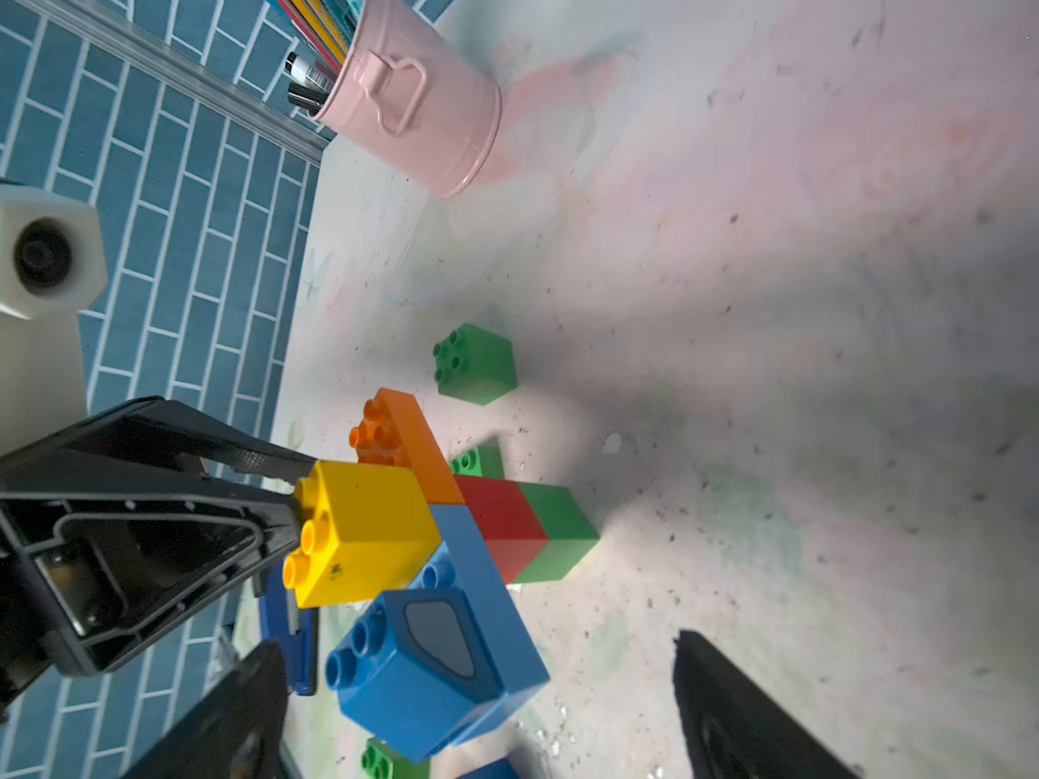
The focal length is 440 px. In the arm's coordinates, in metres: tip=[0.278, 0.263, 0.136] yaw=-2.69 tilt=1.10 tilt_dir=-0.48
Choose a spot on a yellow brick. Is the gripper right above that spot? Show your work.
Yellow brick: pixel (366, 534)
Spot straight below the gripper: (717, 617)
Offset right in the image ≈ -0.045 m
Offset up in the image ≈ 0.025 m
Image right, in the arm's axes = (cos(yaw), sin(yaw)) = (cos(-2.69), sin(-2.69)) = (-0.900, -0.436)
Image up, in the arm's axes = (-sin(yaw), cos(yaw)) = (0.436, -0.900)
Move = offset right * image right + offset up * image up = -0.045 * (-0.900, -0.436) + 0.025 * (0.436, -0.900) = (0.051, -0.003) m
New position = tip + move = (0.278, 0.263) + (0.051, -0.003) = (0.329, 0.260) m
Distance to move = sqrt(0.051^2 + (-0.003)^2) = 0.051 m
Lined up (within 0.02 m)? 0.051 >= 0.02, so no
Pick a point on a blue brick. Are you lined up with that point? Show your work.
Blue brick: pixel (417, 674)
Spot straight below the gripper: (717, 617)
Offset right in the image ≈ -0.025 m
Offset up in the image ≈ -0.008 m
Image right, in the arm's axes = (cos(yaw), sin(yaw)) = (cos(-2.69), sin(-2.69)) = (-0.900, -0.436)
Image up, in the arm's axes = (-sin(yaw), cos(yaw)) = (0.436, -0.900)
Move = offset right * image right + offset up * image up = -0.025 * (-0.900, -0.436) + (-0.008) * (0.436, -0.900) = (0.019, 0.018) m
New position = tip + move = (0.278, 0.263) + (0.019, 0.018) = (0.297, 0.281) m
Distance to move = sqrt(0.019^2 + 0.018^2) = 0.026 m
Lined up (within 0.02 m)? 0.026 >= 0.02, so no
